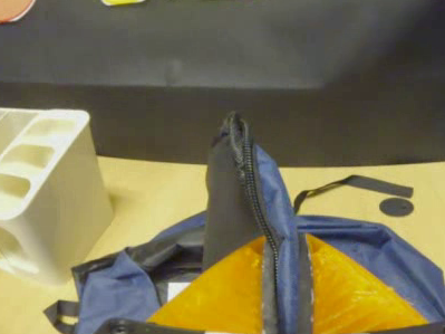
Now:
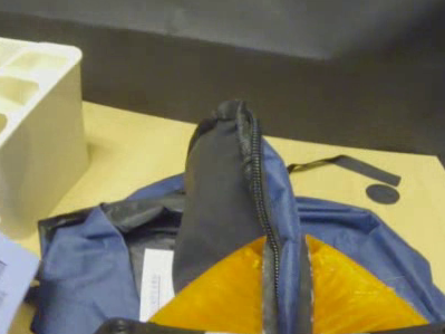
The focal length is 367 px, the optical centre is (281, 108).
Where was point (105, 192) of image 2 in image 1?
[131, 237]
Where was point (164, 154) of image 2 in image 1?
[182, 197]
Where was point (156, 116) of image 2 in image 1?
[170, 163]
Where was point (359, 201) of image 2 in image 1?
[372, 217]
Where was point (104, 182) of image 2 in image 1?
[130, 228]
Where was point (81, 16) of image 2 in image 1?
[85, 78]
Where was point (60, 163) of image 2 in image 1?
[86, 215]
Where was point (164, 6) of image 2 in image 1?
[160, 57]
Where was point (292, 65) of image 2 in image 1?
[291, 96]
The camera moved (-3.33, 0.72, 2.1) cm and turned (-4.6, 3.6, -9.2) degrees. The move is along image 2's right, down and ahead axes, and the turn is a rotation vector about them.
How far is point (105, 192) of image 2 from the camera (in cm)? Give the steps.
Same point in image 1: (131, 237)
Lens distortion: too large to triangulate
Depth ≈ 44.7 cm
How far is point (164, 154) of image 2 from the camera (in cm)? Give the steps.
Same point in image 1: (182, 197)
Lens distortion: too large to triangulate
Depth ≈ 56.5 cm
